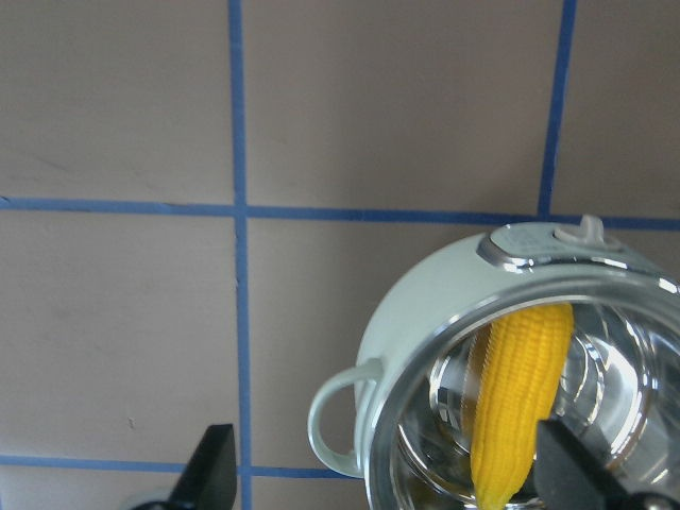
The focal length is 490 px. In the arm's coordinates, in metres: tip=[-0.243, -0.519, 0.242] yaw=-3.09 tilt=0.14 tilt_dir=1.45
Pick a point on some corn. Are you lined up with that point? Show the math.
Corn: at (529, 339)
Where the gripper would land: (365, 257)
Gap right in the image: about 0.102 m
Gap up in the image: about -0.031 m
Image right, in the arm's axes = (cos(yaw), sin(yaw)) = (cos(-3.09), sin(-3.09)) = (-0.999, -0.052)
Image up, in the arm's axes = (-sin(yaw), cos(yaw)) = (0.052, -0.999)
Move = gap right * image right + gap up * image up = 0.102 * (-0.999, -0.052) + (-0.031) * (0.052, -0.999) = (-0.104, 0.026) m
Goal = tip + move = (-0.243, -0.519) + (-0.104, 0.026) = (-0.347, -0.493) m
Distance to move = sqrt((-0.104)^2 + 0.026^2) = 0.107 m
Lined up (within 0.02 m)? 0.107 >= 0.02, so no
